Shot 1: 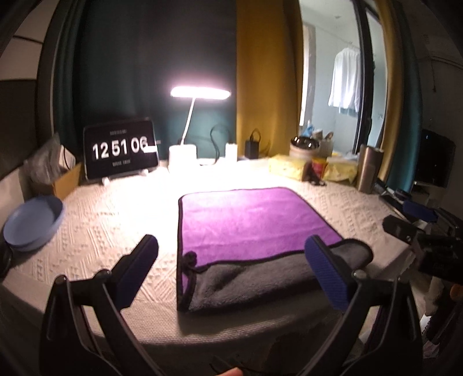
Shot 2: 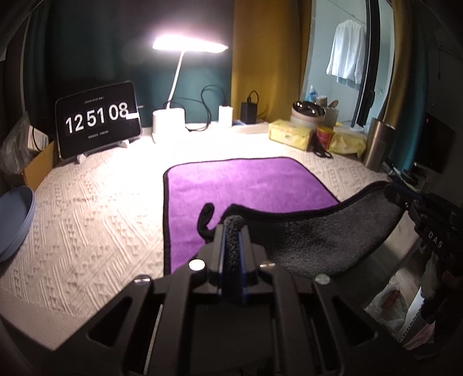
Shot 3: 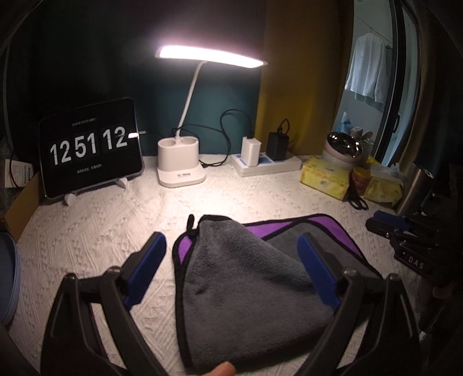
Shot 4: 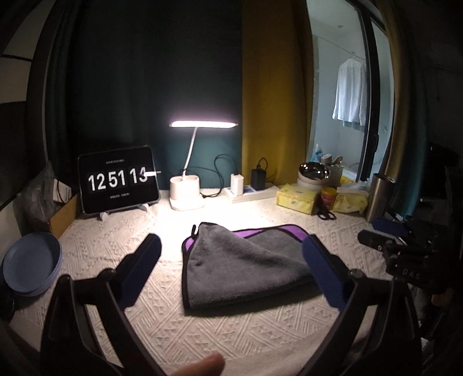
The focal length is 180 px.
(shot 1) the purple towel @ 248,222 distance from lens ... 0.333 m
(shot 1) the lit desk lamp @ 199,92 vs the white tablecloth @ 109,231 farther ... The lit desk lamp
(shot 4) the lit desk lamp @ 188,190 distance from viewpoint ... 0.539 m
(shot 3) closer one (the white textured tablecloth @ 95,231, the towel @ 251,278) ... The towel
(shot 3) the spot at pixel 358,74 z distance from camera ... 1.192 m
